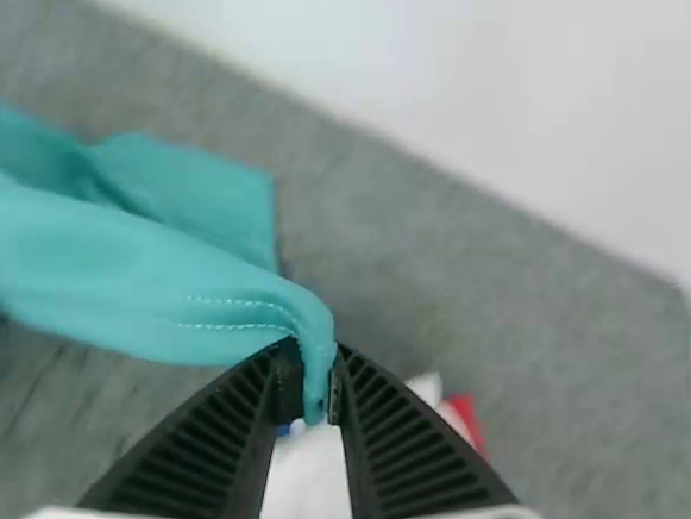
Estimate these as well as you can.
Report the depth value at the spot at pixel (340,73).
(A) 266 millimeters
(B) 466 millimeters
(B)
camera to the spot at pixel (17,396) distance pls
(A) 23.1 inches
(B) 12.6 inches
(B)
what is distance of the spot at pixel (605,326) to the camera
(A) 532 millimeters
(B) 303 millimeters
(A)
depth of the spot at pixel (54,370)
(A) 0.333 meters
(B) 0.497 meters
(A)
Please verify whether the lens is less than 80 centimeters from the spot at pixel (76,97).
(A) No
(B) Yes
(B)
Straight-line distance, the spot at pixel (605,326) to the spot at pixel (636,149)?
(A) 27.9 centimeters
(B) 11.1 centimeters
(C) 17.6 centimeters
(C)
